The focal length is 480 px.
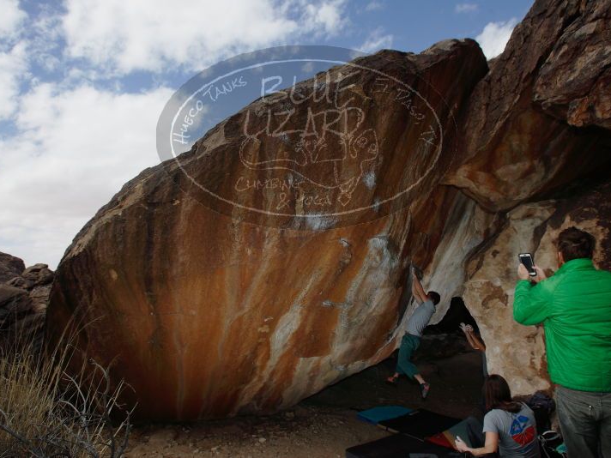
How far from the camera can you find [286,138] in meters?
3.48

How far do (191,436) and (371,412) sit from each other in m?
1.62

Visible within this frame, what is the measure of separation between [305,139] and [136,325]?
1.86 meters

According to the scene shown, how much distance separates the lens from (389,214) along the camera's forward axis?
3744mm

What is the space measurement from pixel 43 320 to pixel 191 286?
5.24 ft

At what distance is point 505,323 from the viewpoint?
365 centimetres

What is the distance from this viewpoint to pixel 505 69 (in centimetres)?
357

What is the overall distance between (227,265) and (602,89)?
265 centimetres

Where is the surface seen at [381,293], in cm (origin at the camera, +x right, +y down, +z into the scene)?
(63, 54, 396)

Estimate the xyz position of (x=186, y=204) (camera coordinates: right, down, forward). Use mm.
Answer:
(-846, -174, 3390)

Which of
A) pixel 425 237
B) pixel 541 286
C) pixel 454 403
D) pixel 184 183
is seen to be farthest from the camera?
pixel 454 403

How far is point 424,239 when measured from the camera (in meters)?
4.02

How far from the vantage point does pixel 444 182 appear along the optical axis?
386 cm

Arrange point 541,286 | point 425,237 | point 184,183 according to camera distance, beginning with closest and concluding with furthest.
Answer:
1. point 541,286
2. point 184,183
3. point 425,237

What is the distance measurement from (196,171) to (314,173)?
851 millimetres

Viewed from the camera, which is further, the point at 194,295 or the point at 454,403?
the point at 454,403

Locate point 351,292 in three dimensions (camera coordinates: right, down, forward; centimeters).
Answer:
(37, 51, 384)

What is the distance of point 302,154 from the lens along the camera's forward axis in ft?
11.5

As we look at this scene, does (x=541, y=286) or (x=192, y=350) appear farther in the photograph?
(x=192, y=350)

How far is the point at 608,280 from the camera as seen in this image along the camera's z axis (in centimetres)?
205

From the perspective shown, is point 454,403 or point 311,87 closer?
point 311,87

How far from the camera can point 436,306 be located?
14.2 feet

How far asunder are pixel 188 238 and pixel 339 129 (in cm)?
136
